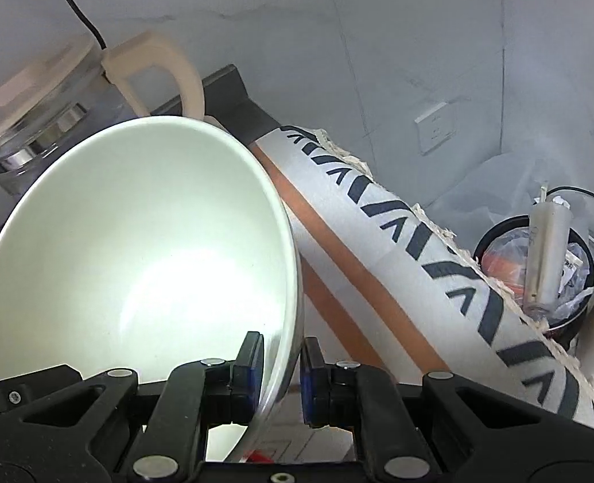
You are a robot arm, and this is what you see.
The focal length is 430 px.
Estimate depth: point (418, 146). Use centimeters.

78.8 centimeters, roughly.

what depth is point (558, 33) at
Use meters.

Roughly 0.603 meters.

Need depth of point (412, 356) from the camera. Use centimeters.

27.0 centimeters or so.

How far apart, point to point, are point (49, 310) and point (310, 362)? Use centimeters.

roughly 13.0 centimeters

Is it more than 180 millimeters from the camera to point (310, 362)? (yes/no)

no

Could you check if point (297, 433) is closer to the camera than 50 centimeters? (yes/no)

yes

